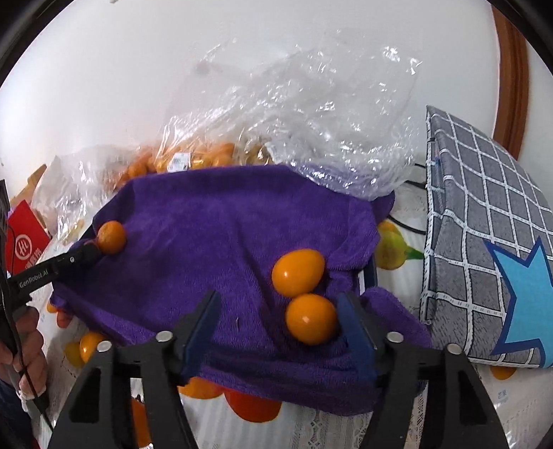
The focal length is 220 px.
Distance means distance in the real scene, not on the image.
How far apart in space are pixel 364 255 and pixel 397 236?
3.13 inches

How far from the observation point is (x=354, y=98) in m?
0.202

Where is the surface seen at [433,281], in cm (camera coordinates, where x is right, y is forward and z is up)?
(11.7, 12.8, -4.1)

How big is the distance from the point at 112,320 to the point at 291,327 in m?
0.128

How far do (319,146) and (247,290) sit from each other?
17.5 cm

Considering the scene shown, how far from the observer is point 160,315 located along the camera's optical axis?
15.0 centimetres

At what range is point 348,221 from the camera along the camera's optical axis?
18.8cm

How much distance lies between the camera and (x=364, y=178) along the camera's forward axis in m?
0.194

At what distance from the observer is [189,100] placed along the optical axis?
325 mm

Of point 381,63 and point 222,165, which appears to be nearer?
point 381,63

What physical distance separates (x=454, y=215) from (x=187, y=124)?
41.4 centimetres

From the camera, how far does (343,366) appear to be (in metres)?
0.101

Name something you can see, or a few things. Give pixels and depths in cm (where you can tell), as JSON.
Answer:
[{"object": "kumquat", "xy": [310, 318], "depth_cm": 11.6}, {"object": "grey checked cushion", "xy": [488, 226]}]

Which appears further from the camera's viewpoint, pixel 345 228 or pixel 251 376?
pixel 345 228

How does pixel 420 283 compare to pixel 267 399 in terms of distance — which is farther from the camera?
pixel 420 283

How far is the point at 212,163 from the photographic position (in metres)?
0.315

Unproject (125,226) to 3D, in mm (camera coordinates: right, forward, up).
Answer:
(-212, 253, 0)

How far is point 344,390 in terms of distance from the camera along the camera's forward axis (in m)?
0.078
